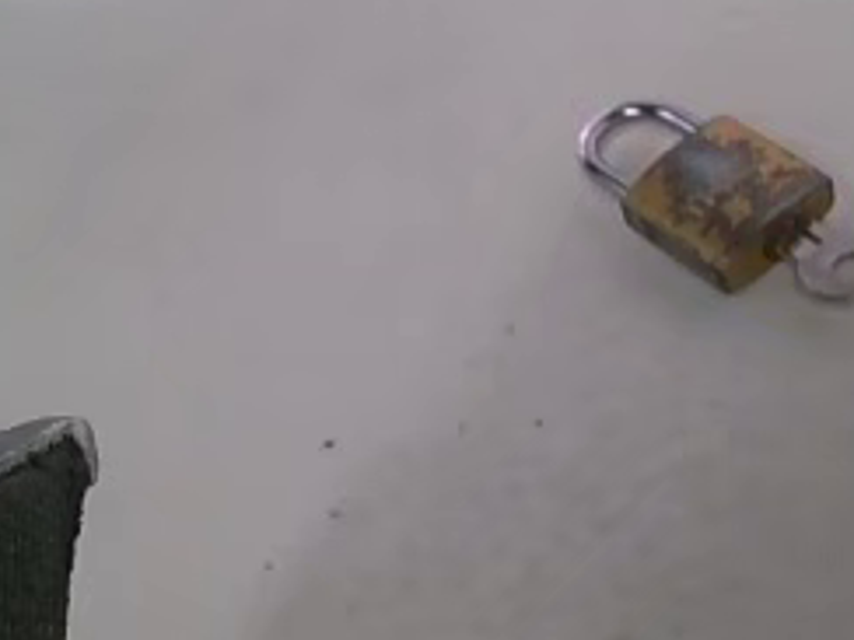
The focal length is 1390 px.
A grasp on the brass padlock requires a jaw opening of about 24 millimetres.
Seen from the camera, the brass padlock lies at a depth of 206 millimetres.
